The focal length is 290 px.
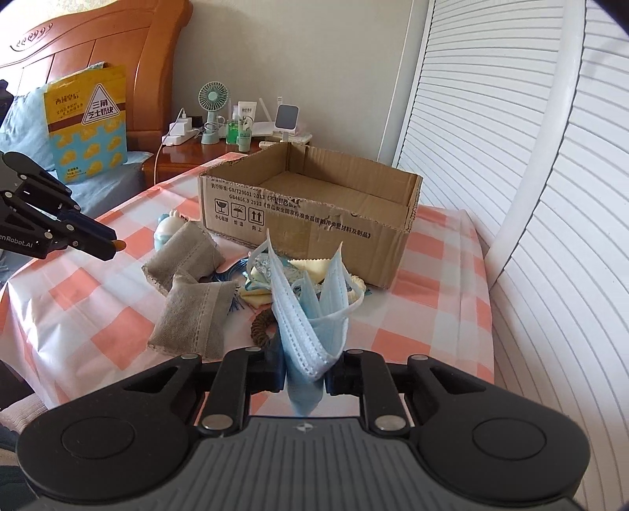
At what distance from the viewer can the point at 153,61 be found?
2.240 ft

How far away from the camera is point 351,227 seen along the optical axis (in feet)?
0.941

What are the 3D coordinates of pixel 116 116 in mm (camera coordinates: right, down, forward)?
(-537, -440, 624)

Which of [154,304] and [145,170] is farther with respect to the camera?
[145,170]

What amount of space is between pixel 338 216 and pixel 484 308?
0.708ft

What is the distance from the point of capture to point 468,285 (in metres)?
0.344

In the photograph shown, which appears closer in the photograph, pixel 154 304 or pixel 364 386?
pixel 364 386

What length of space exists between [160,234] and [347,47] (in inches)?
38.58

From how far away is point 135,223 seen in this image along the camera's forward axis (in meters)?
0.369

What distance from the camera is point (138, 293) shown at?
270 mm

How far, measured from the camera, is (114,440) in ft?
0.140

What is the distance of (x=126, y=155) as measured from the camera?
0.739 metres

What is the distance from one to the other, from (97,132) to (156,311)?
0.704 meters

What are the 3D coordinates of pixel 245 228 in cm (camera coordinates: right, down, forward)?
(-7.0, -4.8, 34.1)

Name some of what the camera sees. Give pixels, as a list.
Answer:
- blue face masks (310,314)

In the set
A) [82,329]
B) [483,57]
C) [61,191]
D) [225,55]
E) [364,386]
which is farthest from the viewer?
[225,55]

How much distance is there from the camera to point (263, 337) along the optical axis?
0.235 metres

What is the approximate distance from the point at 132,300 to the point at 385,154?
3.474 feet
